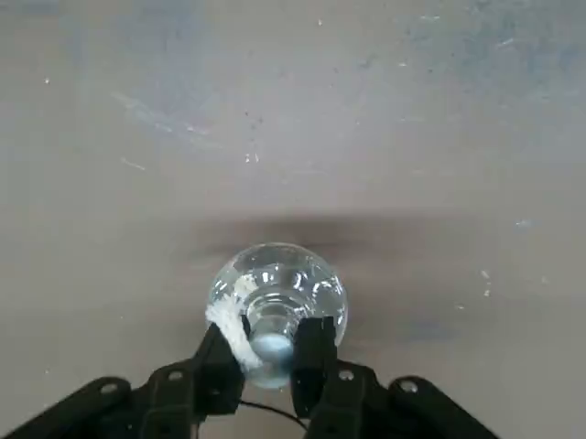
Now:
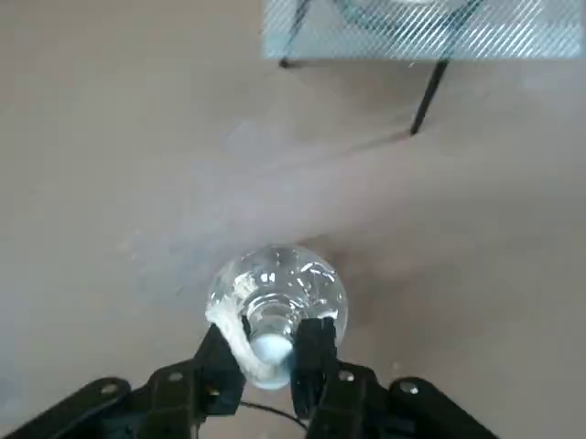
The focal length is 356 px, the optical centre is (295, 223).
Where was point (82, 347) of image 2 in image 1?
[308, 96]
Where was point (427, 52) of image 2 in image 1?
out of view
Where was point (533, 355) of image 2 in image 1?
out of view
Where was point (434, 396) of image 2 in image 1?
on the gripper
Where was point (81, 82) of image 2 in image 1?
out of view
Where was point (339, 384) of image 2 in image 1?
on the gripper
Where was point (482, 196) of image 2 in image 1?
out of view
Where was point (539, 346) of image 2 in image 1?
out of view
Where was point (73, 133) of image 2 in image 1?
out of view
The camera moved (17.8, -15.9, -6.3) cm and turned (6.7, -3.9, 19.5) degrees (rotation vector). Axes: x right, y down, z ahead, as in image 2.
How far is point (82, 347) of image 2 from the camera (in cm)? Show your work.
Same point in image 1: (308, 96)
Lens distortion: small
With the camera's turn undone = (308, 96) rotated by (-6.7, 3.9, -19.5) degrees = (296, 139)
Parallax in x = 296 - 82 = 214 px
Pixels from centre = 296 - 295 = 1 px
Depth = (focal length × move right - pixels from centre × move ahead) / parallax = (356 × 17.8 - 1 × (-6.3)) / 214 = (6336.8 - (-6.3)) / 214 = 6343.1 / 214 = 29.6 cm
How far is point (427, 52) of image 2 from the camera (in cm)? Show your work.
Same point in image 1: out of view, so can't triangulate
Depth by eye ≈ 14.9 cm
